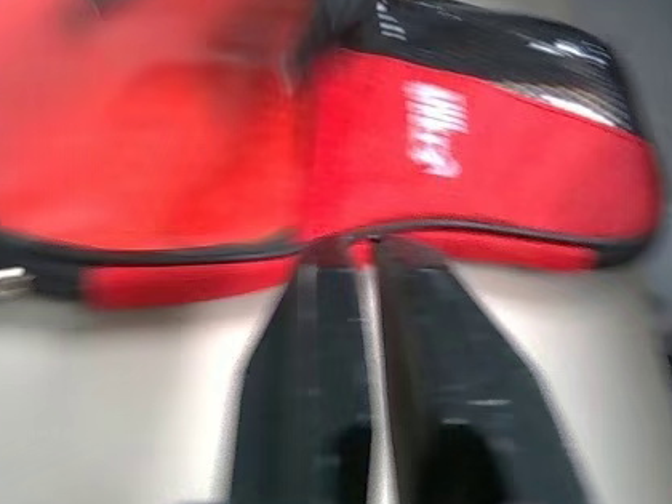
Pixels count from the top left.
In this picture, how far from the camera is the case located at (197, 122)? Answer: 18.0 centimeters
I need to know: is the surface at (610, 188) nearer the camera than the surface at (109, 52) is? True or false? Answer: False
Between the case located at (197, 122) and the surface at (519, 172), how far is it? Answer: 10.5 centimeters
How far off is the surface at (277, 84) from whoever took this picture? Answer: 19.4 centimeters
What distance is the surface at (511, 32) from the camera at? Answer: 24.2 centimeters
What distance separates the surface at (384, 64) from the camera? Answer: 21.2 centimeters
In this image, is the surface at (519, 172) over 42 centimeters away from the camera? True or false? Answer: False
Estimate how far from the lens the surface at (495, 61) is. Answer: 23.0 centimeters
